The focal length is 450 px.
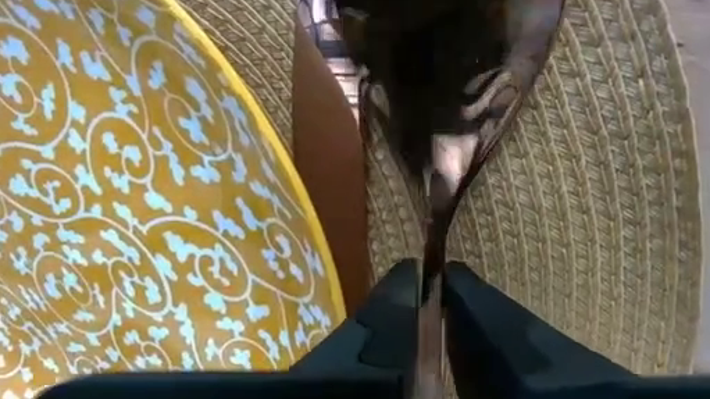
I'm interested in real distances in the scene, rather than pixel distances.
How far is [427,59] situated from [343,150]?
0.091 ft

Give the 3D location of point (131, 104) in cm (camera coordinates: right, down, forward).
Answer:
(-6.1, -2.6, 12.8)

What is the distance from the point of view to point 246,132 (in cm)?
11.3

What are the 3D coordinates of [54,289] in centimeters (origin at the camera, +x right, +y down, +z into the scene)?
(-11.2, 3.4, 17.6)

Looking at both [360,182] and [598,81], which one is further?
[360,182]

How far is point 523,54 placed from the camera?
0.280 ft

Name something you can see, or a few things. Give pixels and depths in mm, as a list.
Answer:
- knife (327, 132): 104 mm
- spoon (434, 54): 89 mm
- placemat (612, 189): 90 mm

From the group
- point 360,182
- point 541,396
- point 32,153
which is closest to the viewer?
point 541,396

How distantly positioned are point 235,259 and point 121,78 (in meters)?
0.06

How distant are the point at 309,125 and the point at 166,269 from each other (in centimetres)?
7.6

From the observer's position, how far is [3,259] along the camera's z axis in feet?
0.60

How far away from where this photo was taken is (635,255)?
95 mm

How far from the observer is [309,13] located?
0.10m

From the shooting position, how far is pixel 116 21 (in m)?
0.12

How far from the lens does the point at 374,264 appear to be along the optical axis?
114 mm

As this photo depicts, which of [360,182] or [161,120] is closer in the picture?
[360,182]

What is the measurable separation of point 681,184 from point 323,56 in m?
0.08

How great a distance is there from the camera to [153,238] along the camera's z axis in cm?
14.5
